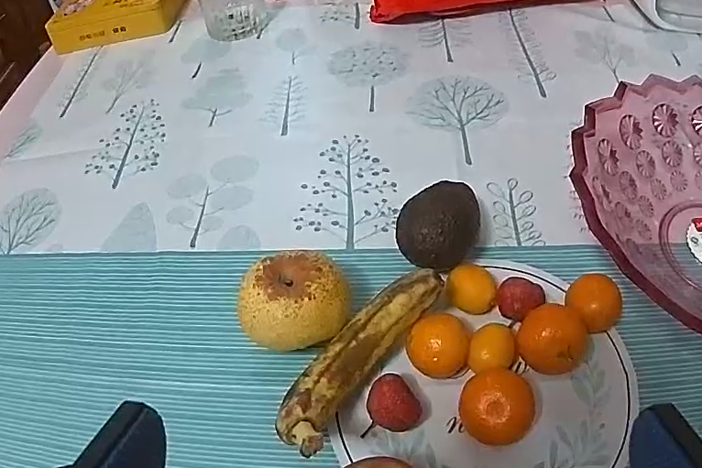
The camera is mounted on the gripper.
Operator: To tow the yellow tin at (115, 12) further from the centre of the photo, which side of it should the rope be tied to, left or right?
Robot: Left
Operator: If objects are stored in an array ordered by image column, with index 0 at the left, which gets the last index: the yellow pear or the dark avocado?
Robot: The dark avocado
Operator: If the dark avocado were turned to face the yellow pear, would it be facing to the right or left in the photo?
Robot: Left
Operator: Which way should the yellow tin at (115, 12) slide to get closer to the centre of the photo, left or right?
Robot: Right
